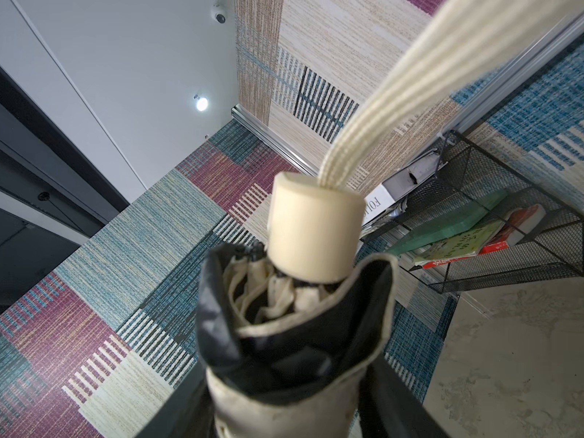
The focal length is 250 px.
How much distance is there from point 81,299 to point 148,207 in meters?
0.265

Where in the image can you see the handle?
[313,231]

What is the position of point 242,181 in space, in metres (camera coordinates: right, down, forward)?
(-0.163, -0.117, 0.812)

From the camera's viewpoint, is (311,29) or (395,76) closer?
(395,76)

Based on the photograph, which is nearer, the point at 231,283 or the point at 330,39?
the point at 231,283

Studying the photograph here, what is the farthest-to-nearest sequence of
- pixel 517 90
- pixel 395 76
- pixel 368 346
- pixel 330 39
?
pixel 330 39 > pixel 517 90 > pixel 368 346 > pixel 395 76

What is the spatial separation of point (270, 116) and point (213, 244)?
16.54 inches

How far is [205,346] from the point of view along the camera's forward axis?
0.073 metres

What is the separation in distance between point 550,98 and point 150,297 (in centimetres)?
90.4

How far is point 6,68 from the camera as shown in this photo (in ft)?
3.306

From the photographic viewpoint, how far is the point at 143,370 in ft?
1.948

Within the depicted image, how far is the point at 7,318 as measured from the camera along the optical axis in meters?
0.566

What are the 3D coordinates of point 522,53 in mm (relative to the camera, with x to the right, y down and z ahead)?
(334, -224, 357)

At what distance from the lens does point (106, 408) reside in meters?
0.556

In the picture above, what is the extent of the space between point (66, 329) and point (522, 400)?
38.33 inches

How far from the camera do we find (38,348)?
0.562m

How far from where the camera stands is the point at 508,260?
1.998 feet

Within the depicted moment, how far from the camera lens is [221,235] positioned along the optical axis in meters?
0.739
